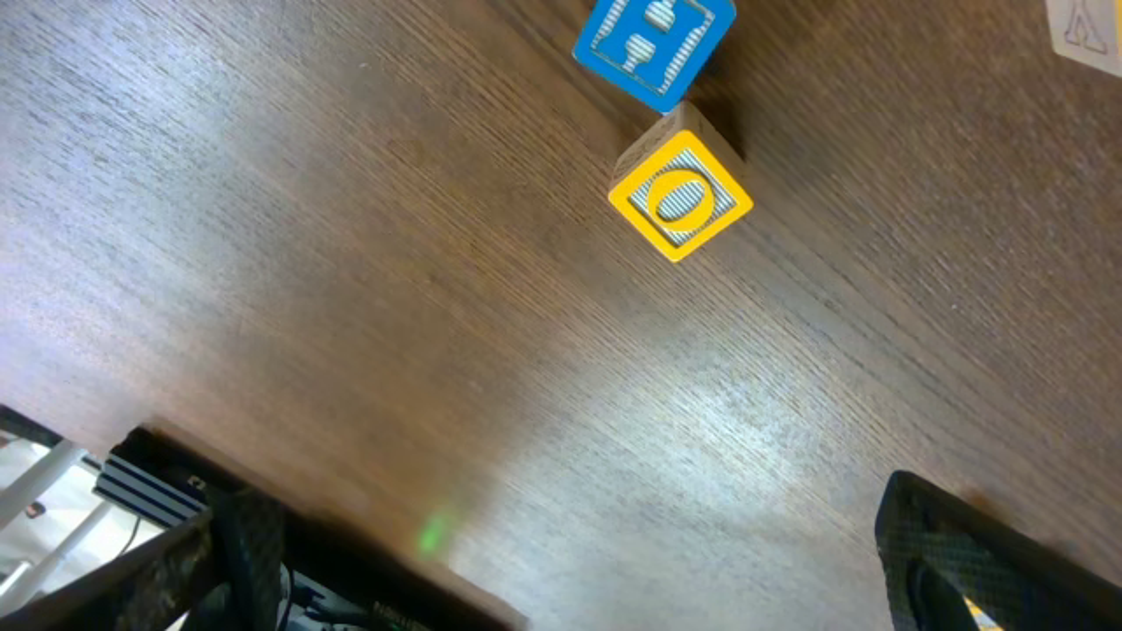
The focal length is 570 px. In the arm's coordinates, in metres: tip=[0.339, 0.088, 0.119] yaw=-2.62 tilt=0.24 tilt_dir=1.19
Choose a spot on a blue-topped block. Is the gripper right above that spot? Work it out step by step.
Blue-topped block: at (649, 41)
Going straight down, the gripper lands at: (629, 210)
Error right in the image ~ 0.004 m
Error up in the image ~ 0.059 m
Image right, in the arm's axes = (cos(yaw), sin(yaw)) = (cos(-2.62), sin(-2.62)) = (-0.867, -0.498)
Image up, in the arm's axes = (-sin(yaw), cos(yaw)) = (0.498, -0.867)
Move = error right * image right + error up * image up = 0.004 * (-0.867, -0.498) + 0.059 * (0.498, -0.867) = (0.026, -0.053) m
Target = tip + move = (0.339, 0.088) + (0.026, -0.053) = (0.365, 0.035) m
Length of the move = sqrt(0.026**2 + (-0.053)**2) = 0.059 m
Lined up (within 0.02 m)? 0.059 >= 0.02, so no
